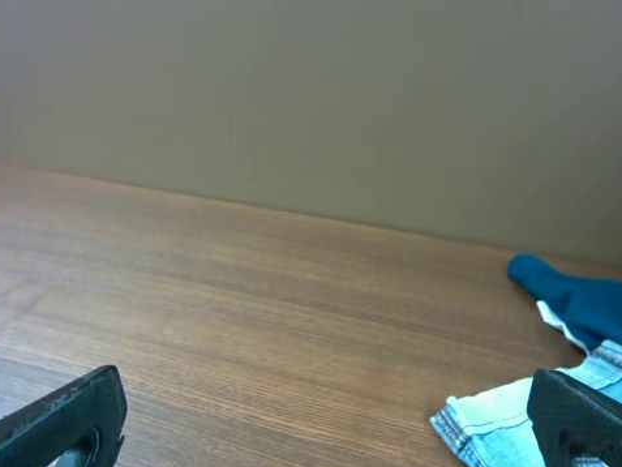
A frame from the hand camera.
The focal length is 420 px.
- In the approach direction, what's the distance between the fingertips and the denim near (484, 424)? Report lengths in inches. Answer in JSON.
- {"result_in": 5.8}
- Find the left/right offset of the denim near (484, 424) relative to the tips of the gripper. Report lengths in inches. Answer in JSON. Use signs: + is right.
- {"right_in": 4.2}
